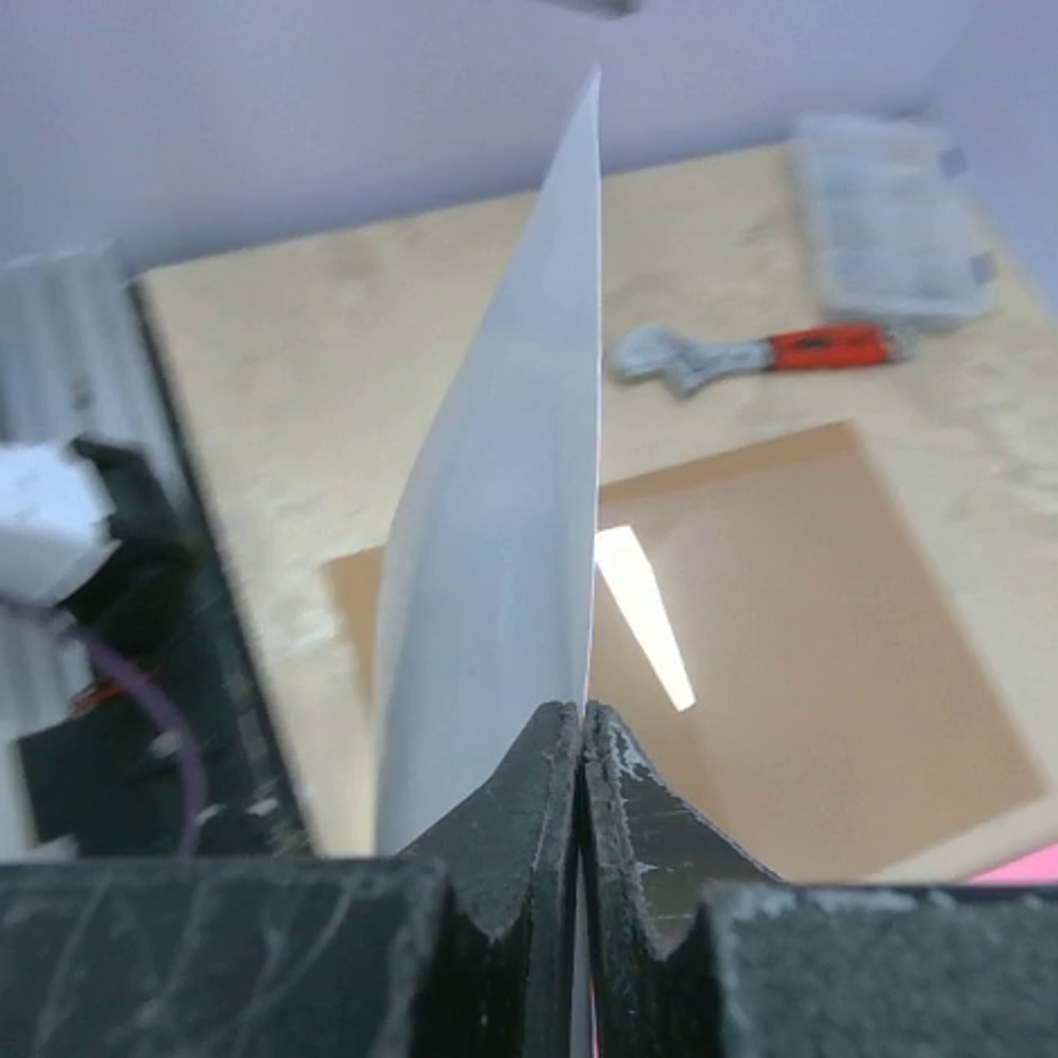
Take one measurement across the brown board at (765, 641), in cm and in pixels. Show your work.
Physical size ≈ 30.5 cm
Edge pixels: (671, 468), (888, 865)
Size in the image = sqrt((888 - 671)^2 + (865 - 468)^2) = 452 px
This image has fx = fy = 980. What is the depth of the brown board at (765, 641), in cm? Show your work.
Distance from the camera = focal length * physical size / size in the image = 980 * 30.5 / 452 = 66.1 cm
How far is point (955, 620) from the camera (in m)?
0.695
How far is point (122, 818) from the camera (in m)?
0.556
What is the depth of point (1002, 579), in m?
0.720
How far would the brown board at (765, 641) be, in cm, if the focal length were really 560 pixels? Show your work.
Distance from the camera = focal length * physical size / size in the image = 560 * 30.5 / 452 = 37.8 cm
